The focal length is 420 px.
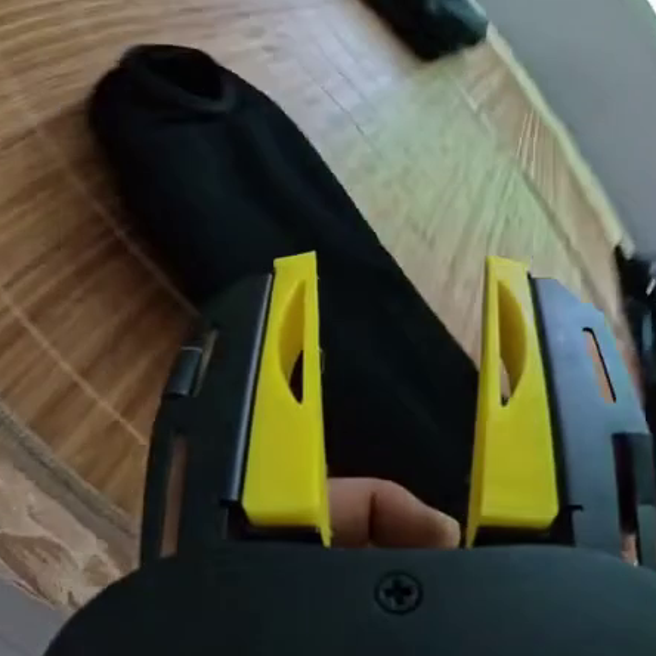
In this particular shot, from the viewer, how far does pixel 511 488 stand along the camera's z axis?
0.214 feet

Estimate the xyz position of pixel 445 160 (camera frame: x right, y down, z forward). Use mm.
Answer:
(169, -246, 563)

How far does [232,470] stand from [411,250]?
1.302ft

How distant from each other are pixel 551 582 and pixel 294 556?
3.5 centimetres

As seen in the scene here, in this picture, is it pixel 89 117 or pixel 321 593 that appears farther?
pixel 89 117

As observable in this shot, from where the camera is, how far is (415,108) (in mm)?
560

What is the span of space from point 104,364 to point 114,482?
0.064m

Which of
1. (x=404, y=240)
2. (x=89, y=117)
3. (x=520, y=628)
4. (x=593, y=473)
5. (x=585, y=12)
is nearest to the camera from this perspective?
(x=520, y=628)

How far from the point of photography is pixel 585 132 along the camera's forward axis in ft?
5.973

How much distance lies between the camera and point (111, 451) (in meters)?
0.213

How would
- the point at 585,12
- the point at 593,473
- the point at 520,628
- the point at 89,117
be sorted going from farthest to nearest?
the point at 585,12
the point at 89,117
the point at 593,473
the point at 520,628

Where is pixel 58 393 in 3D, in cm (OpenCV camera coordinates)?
(-14.6, 3.9, 20.4)

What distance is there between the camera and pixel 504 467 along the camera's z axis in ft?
0.224

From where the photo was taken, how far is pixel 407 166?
1.608 ft

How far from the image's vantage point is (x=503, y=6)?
1.594 metres

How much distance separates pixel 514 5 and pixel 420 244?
2065 millimetres

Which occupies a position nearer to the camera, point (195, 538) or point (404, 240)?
point (195, 538)

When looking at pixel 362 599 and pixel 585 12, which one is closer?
pixel 362 599

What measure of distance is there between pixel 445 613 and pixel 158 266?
255 mm

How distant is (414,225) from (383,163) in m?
0.083

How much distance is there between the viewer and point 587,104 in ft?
5.635

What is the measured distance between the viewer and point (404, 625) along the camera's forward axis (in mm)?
46

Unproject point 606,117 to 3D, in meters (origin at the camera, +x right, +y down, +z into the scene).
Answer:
(1.477, -1.112, 1.709)
